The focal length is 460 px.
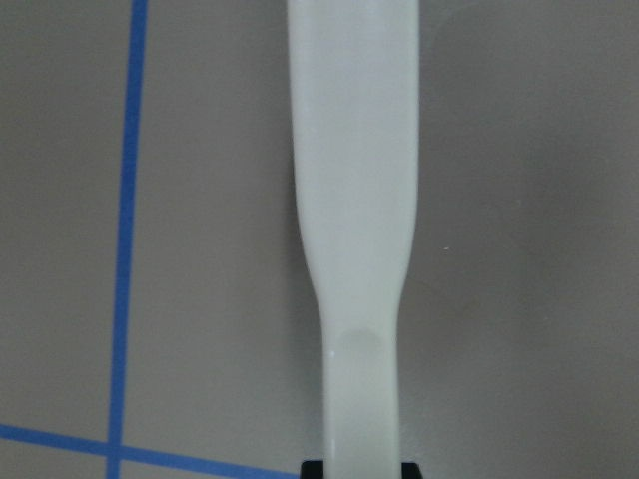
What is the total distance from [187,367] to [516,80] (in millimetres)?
261

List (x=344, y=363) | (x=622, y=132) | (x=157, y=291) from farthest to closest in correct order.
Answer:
(x=157, y=291) > (x=622, y=132) > (x=344, y=363)

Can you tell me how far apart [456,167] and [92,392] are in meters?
0.271

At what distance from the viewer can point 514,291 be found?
269 mm

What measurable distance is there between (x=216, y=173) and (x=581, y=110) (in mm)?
211

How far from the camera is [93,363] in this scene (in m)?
0.300

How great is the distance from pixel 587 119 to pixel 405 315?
15.0cm

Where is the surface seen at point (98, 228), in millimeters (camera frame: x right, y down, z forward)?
(-140, -6, 290)

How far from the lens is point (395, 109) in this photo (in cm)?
14.6

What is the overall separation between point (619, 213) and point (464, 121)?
101 millimetres

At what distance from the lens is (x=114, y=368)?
299 millimetres

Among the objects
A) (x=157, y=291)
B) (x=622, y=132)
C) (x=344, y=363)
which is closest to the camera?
(x=344, y=363)

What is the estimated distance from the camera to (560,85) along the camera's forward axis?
0.255 metres

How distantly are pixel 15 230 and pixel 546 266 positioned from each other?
328mm

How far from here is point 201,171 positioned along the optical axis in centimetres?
28.0

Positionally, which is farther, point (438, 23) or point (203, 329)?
point (203, 329)

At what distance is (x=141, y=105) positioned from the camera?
279mm

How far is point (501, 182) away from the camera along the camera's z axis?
0.263 metres

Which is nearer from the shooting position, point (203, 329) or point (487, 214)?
point (487, 214)

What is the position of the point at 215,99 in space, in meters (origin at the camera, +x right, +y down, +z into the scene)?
(-0.063, -0.083, 0.274)

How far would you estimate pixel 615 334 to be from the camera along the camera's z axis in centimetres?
26.6

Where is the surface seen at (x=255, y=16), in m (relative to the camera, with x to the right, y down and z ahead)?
(-0.038, -0.128, 0.267)
